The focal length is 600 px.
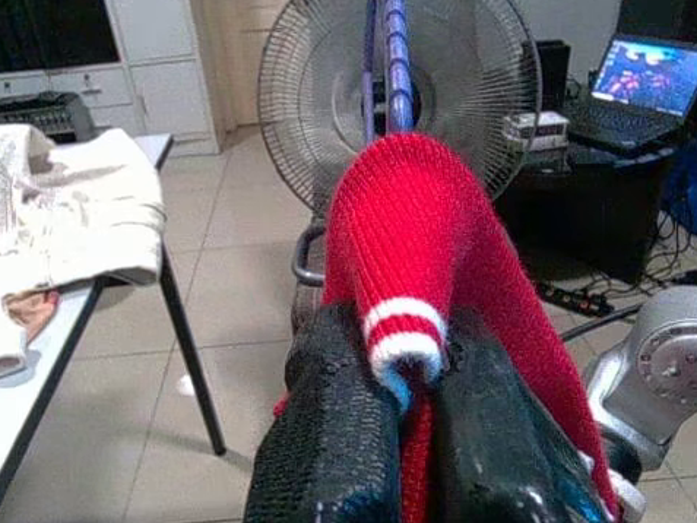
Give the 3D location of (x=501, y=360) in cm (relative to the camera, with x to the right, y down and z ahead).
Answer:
(1.9, 1.2, 7.3)

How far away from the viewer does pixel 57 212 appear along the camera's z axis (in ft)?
2.31

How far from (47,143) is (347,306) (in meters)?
0.87

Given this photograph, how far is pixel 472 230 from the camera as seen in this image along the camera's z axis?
85 mm

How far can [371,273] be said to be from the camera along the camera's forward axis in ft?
0.23

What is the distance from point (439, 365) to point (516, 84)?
1052mm

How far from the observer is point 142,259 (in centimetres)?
59.9

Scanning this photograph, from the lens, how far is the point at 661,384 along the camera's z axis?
1.045 ft

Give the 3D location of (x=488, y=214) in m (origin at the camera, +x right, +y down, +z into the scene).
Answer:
(0.021, -0.007, 0.089)

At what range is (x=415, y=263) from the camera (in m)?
0.07

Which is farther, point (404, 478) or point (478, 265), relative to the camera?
point (478, 265)

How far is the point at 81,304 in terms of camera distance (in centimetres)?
55.9

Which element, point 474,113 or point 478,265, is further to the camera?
point 474,113

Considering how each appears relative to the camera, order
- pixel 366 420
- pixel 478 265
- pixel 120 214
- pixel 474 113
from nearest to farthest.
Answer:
pixel 366 420 → pixel 478 265 → pixel 120 214 → pixel 474 113

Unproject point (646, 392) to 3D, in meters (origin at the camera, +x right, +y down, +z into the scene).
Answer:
(0.166, 0.073, 0.325)

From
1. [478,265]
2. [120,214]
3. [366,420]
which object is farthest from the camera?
[120,214]

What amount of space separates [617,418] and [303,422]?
0.33 m

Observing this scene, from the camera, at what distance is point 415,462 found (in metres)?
0.07

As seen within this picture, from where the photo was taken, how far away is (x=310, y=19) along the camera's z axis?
97.1cm

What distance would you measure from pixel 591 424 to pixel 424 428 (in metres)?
0.06

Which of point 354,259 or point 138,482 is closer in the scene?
point 354,259

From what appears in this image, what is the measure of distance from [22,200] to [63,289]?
206 millimetres

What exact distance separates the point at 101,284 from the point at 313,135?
557mm
